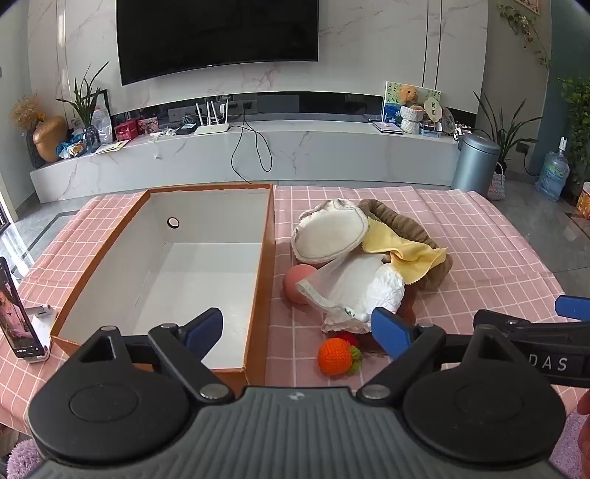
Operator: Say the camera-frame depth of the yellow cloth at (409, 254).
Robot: 0.34 m
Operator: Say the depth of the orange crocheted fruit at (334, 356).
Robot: 0.28 m
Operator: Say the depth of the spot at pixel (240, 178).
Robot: 1.58 m
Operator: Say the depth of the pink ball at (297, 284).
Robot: 0.33 m
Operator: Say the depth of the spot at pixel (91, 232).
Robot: 0.51 m
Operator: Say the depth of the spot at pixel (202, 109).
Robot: 1.50 m
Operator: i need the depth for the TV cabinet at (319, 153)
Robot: 1.50 m
